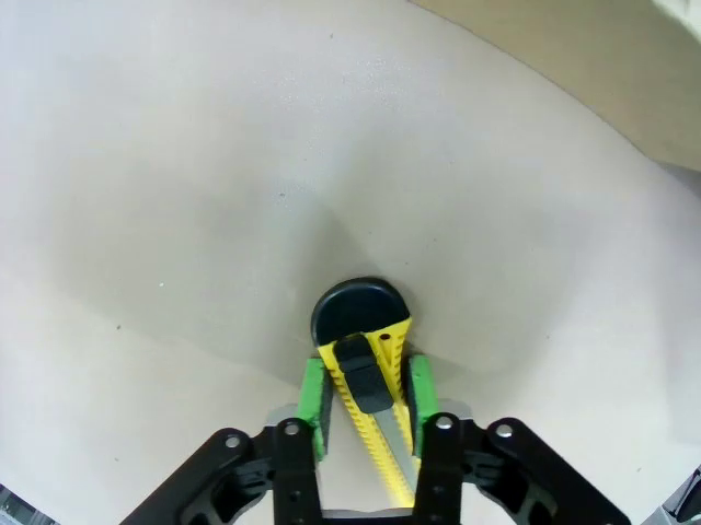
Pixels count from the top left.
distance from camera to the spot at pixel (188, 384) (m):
0.166
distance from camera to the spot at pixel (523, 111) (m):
0.121
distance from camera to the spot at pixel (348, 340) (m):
0.132
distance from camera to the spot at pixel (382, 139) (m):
0.127
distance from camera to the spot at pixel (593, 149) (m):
0.124
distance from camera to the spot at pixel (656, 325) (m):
0.151
